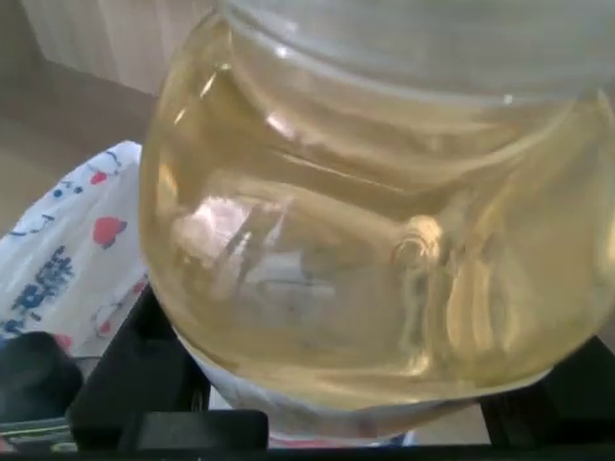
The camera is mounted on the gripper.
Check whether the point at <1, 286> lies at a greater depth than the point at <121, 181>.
nope

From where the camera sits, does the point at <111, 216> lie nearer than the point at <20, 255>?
nope

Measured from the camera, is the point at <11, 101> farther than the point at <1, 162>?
yep

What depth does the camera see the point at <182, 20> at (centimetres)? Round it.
55 centimeters

